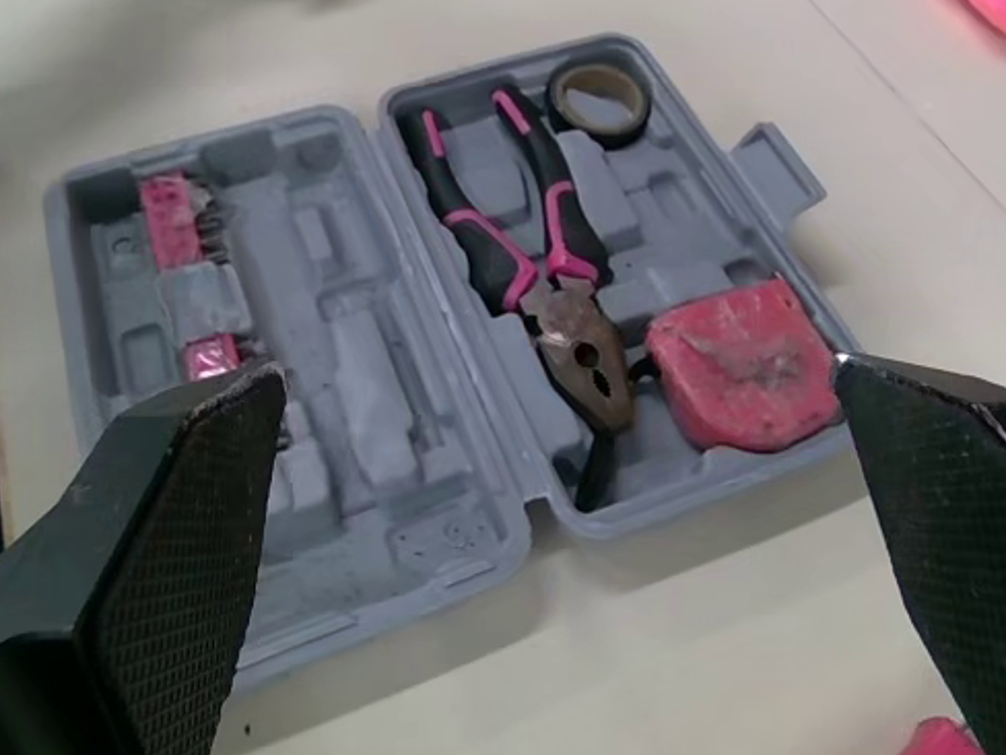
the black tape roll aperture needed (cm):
4.4
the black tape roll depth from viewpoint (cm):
34.8
